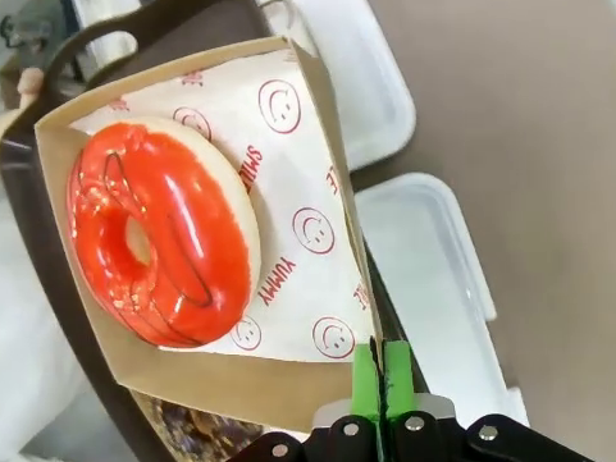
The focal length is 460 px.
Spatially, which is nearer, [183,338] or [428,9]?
[183,338]

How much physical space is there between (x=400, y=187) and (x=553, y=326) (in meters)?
0.247

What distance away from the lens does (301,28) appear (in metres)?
0.477

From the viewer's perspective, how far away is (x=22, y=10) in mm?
1189

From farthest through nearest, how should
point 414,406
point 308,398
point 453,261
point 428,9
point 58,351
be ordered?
1. point 58,351
2. point 453,261
3. point 428,9
4. point 308,398
5. point 414,406

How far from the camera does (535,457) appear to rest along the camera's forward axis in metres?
0.083

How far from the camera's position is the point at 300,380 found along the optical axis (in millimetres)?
185

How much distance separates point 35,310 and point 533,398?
663 millimetres

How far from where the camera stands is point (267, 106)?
150 millimetres

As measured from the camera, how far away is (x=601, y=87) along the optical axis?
406 millimetres

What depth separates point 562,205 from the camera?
450mm

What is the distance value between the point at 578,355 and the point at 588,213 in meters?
0.175

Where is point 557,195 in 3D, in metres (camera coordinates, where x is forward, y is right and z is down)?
(0.449, 0.267, -0.040)

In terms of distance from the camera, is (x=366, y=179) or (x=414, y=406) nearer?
(x=414, y=406)

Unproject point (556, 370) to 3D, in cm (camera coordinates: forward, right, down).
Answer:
(49.2, 30.0, 17.0)

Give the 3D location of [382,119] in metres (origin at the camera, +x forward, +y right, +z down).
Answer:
(0.474, 0.077, -0.117)

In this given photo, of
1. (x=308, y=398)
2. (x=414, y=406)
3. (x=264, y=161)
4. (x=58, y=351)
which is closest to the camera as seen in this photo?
(x=414, y=406)

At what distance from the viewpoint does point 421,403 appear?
11.3cm

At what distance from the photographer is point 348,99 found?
1.585 ft

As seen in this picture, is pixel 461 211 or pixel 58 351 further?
pixel 58 351

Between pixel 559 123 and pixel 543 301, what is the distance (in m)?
0.201

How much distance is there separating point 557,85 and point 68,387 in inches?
30.15

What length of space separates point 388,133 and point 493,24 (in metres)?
0.165
